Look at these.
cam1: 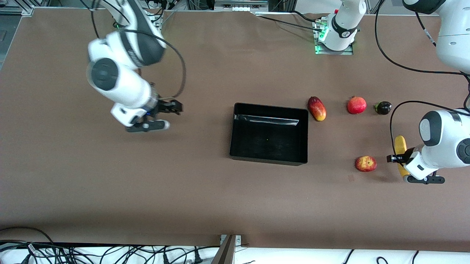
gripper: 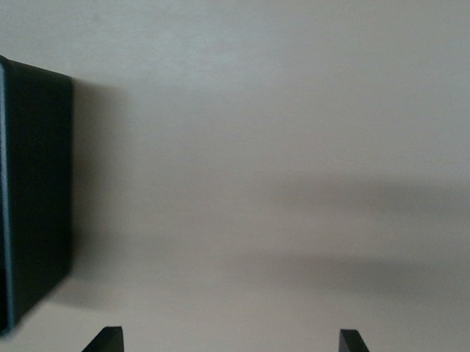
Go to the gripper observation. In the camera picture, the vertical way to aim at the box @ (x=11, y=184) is up.
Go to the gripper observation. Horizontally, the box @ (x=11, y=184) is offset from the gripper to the left.
